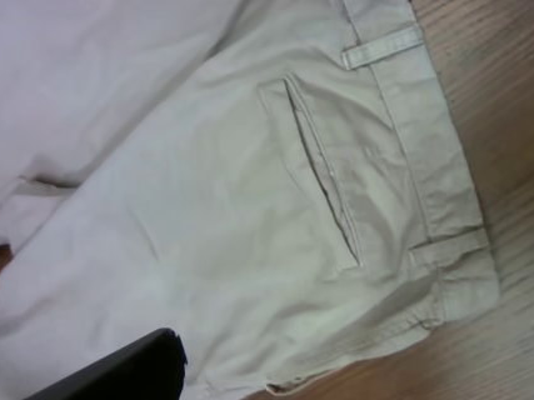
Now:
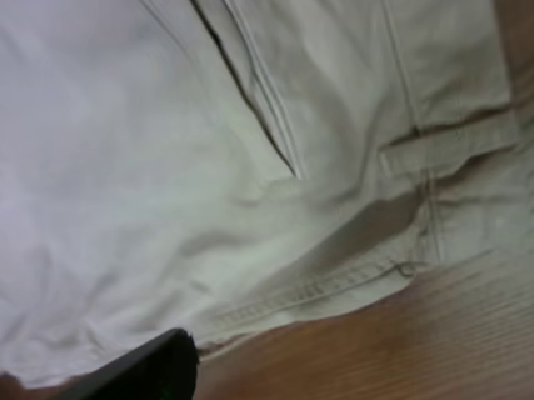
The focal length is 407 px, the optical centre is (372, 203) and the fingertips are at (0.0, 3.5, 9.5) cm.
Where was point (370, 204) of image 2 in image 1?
[403, 283]
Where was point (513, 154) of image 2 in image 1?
[485, 252]
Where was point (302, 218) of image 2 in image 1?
[361, 290]
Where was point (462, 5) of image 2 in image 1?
[453, 172]
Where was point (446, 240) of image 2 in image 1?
[449, 303]
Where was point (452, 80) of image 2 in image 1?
[449, 211]
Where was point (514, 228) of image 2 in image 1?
[490, 296]
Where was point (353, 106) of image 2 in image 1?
[394, 226]
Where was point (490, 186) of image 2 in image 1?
[474, 271]
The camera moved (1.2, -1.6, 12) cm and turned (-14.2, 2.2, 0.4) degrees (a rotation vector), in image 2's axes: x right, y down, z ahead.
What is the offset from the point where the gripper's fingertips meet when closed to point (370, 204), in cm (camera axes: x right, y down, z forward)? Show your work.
Same point in image 1: (403, 283)
Lens distortion: small
Corrected for the turn = (403, 283) rotated by (14.2, -2.2, -0.4) degrees = (387, 181)
Parallax in y = 181 - 204 = -23 px
Pixels from centre = 181 - 203 = -22 px
Depth = (focal length * move down - pixels from centre * move ahead) / parallax = (407 * (-1.6) - (-22) * 12) / (-23) = (-651.2 - (-264)) / (-23) = -387.2 / (-23) = 16.8 cm
Right of the camera = (x - centre x) * depth / focal length = (370 - 372) * 16.8 / 407 = -0.1 cm
Down from the camera = (y - centre y) * depth / focal length = (204 - 203) * 16.8 / 407 = 0.0 cm
From the fingertips = (right, down, depth) - fingertips = (-0.1, 0.0, 16.8) - (0.0, 3.5, 9.5) = (-0.1, -3.5, 7.3) cm
Between the fingers? no
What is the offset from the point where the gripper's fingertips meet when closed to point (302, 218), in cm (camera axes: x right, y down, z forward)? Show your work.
Same point in image 1: (361, 290)
Lens distortion: small
Corrected for the turn = (361, 290) rotated by (14.2, -2.2, -0.4) degrees = (346, 188)
Parallax in x = 346 - 302 = 44 px
Pixels from centre = 346 - 372 = -26 px
Depth = (focal length * move right - pixels from centre * move ahead) / parallax = (407 * 1.2 - (-26) * 12) / 44 = (488.4 - (-312)) / 44 = 800.4 / 44 = 18.2 cm
Right of the camera = (x - centre x) * depth / focal length = (302 - 372) * 18.2 / 407 = -3.1 cm
Down from the camera = (y - centre y) * depth / focal length = (218 - 203) * 18.2 / 407 = 0.7 cm
From the fingertips = (right, down, depth) - fingertips = (-3.1, 0.7, 18.2) - (0.0, 3.5, 9.5) = (-3.1, -2.8, 8.7) cm
Between the fingers? no
